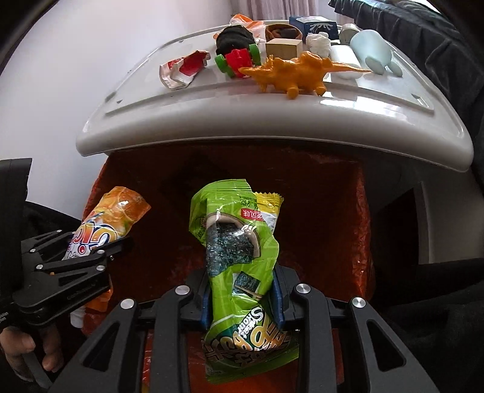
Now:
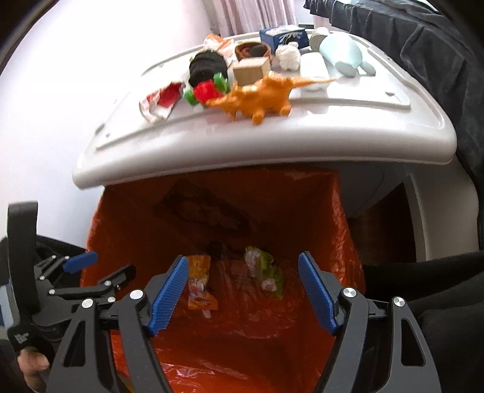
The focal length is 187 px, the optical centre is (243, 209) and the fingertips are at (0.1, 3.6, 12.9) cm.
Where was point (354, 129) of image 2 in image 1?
[386, 121]
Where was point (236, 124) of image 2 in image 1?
[267, 96]
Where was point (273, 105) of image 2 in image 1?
[307, 84]
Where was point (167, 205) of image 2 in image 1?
[173, 182]
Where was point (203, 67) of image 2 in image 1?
[233, 39]
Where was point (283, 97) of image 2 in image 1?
[319, 77]
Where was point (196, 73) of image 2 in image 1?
[225, 44]
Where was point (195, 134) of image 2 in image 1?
[219, 102]
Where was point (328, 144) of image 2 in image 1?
[360, 130]
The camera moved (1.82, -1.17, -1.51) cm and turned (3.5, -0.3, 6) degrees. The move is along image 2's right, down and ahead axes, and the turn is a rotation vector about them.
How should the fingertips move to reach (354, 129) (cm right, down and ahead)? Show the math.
Match in image 1: (386, 121)
Lens distortion: too large to triangulate
Estimated depth ~ 12.9 cm
Right of the camera ~ 9.6 cm
Down from the camera ~ -7.0 cm
Offset = (right, down, depth) - fingertips = (9.6, -7.0, 12.9) - (0.1, 3.6, 12.9) = (9.5, -10.6, 0.0) cm
If I closed now, would that point be between the fingertips? no
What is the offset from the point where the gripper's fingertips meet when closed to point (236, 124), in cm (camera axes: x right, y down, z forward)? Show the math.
Match in image 1: (267, 96)
Lens distortion: too large to triangulate
Estimated depth ~ 15.9 cm
Right of the camera ~ -0.7 cm
Down from the camera ~ -7.9 cm
Offset = (right, down, depth) - fingertips = (-0.7, -7.9, 15.9) - (0.1, 3.6, 12.9) = (-0.8, -11.5, 3.0) cm
If I closed now, would that point be between the fingertips? no
